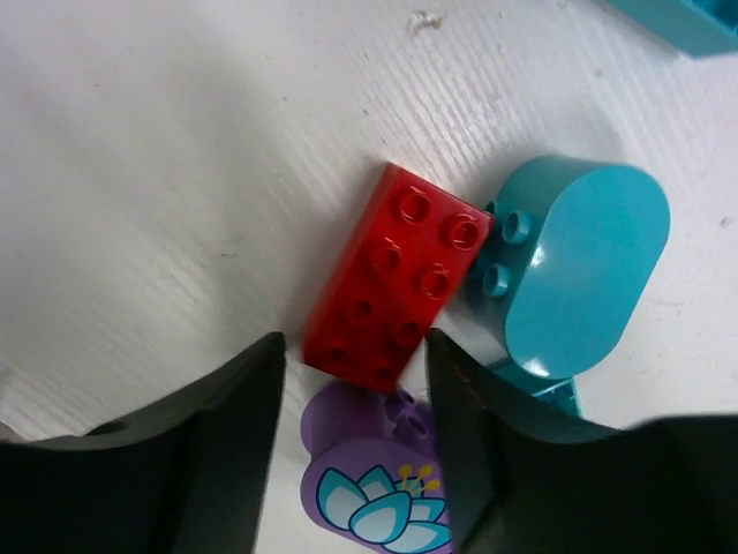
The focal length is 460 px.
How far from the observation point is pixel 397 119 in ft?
0.43

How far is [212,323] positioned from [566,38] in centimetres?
13.7

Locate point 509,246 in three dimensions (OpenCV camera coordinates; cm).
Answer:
(3.9, -0.9, 12.8)

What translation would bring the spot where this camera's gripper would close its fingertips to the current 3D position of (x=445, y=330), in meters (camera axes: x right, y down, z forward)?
(0.031, -0.002, 0.010)

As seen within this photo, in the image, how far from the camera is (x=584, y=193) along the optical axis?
116mm

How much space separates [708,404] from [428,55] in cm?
18.1

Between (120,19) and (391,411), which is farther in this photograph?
(391,411)

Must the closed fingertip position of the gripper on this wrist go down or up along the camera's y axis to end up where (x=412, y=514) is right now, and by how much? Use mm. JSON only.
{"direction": "down", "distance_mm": 55}

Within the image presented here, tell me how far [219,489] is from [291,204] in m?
0.08

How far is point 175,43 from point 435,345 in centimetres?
10.8

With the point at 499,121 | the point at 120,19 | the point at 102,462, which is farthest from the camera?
the point at 499,121

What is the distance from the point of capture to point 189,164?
0.13 meters

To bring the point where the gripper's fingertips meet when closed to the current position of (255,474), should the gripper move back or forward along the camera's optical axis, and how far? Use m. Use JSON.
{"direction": "back", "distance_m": 0.030}

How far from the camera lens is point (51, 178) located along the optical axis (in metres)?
0.12

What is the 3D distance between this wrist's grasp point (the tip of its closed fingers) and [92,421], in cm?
9.2

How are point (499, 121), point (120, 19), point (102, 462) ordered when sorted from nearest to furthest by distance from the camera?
point (102, 462) < point (120, 19) < point (499, 121)

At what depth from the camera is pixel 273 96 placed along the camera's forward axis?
0.12 metres

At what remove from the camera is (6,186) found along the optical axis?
0.12 meters

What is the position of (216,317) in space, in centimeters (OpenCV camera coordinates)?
(-4.9, 1.2, 14.4)

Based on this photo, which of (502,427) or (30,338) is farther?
(30,338)

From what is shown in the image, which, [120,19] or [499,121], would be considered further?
[499,121]

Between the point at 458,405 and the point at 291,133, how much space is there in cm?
8.6

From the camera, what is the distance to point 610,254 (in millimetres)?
122

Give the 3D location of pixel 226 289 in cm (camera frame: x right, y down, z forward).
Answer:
(-4.5, 0.3, 14.2)

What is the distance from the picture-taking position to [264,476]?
130mm

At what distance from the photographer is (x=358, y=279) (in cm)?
12.6

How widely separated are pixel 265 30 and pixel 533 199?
0.09 meters
